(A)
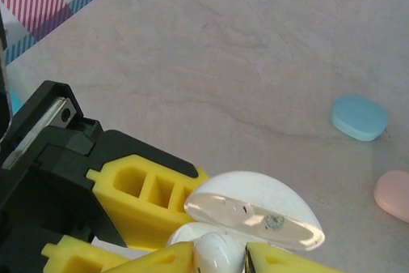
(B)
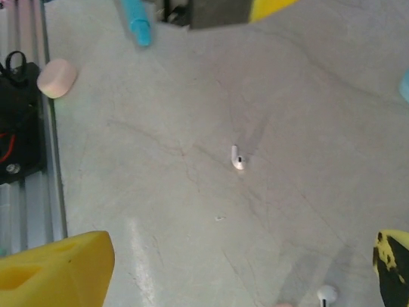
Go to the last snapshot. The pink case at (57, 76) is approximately 4 cm in width.
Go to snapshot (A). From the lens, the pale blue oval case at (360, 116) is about 34 cm away.
